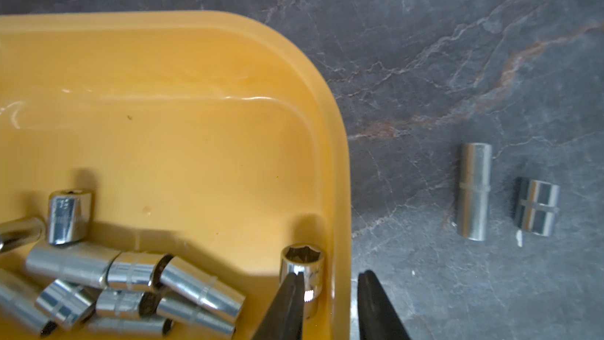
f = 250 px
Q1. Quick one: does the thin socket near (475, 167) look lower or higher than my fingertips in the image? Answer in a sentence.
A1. In the image, the thin socket near (475, 167) appears higher than the fingertips.

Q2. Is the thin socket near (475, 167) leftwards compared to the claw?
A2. No.

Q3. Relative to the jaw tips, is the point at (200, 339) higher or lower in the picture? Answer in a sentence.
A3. In the picture, the point at (200, 339) appears lower than the jaw tips.

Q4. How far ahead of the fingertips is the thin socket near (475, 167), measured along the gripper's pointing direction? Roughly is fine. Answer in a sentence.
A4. The forward offset of the thin socket near (475, 167) from the gripper's fingertips along the tool axis is 0.05 metres.

